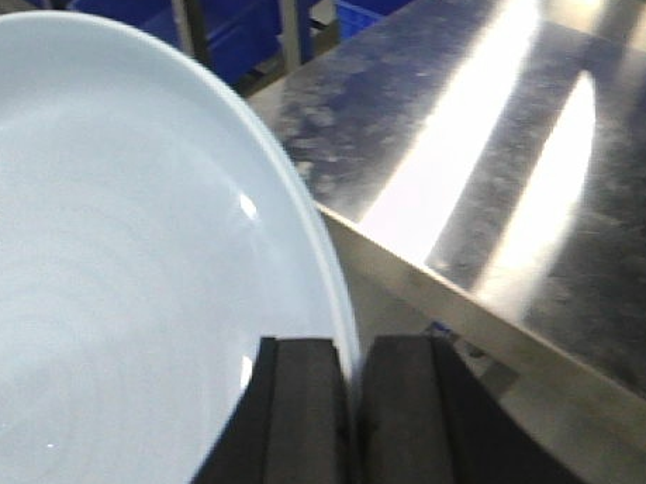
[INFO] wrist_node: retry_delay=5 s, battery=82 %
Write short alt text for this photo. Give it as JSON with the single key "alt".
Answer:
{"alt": "A large pale dish close to the camera, with dark gripper fingers below and a shiny metal surface behind"}
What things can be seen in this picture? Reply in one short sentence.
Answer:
There is a pale round dish, dark gripper fingers, a shiny metal surface and some blue items in the background.
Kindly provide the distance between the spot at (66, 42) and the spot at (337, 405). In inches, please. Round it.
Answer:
5 in
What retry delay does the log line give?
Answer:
5 seconds
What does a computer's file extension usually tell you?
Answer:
The type of file
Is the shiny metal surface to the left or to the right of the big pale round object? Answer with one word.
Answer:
Right
